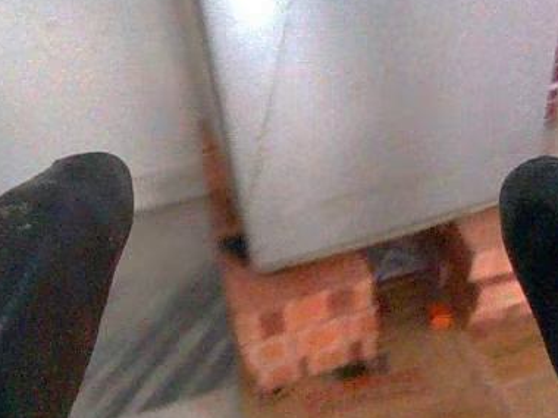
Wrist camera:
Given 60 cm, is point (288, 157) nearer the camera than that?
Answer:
No
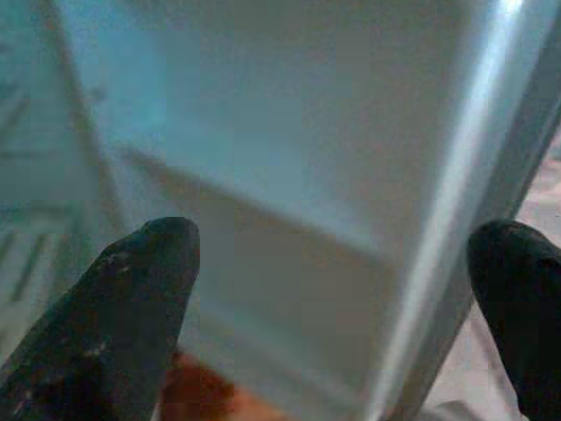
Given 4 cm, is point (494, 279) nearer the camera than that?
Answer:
No
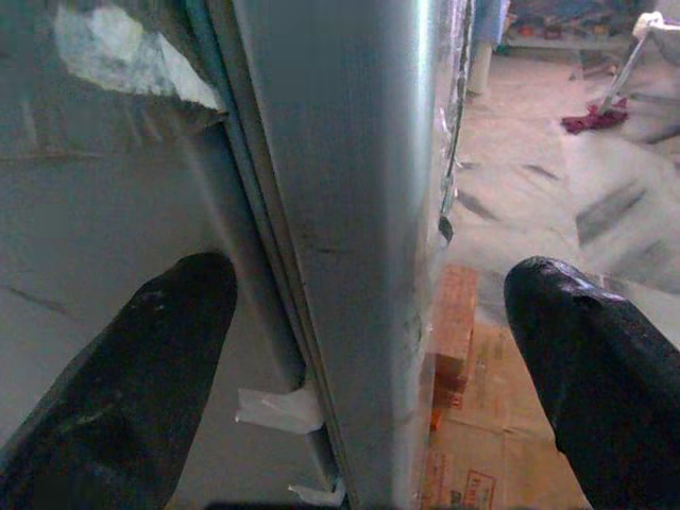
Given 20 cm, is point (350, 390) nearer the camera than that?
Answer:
Yes
